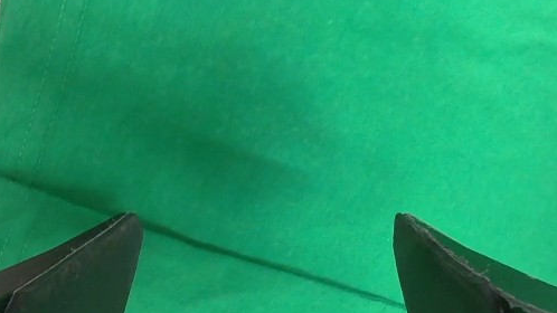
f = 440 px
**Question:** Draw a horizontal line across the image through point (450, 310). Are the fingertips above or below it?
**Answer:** above

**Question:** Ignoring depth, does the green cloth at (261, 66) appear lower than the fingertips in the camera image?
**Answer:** no

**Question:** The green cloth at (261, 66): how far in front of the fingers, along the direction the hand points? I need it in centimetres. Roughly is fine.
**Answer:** 6

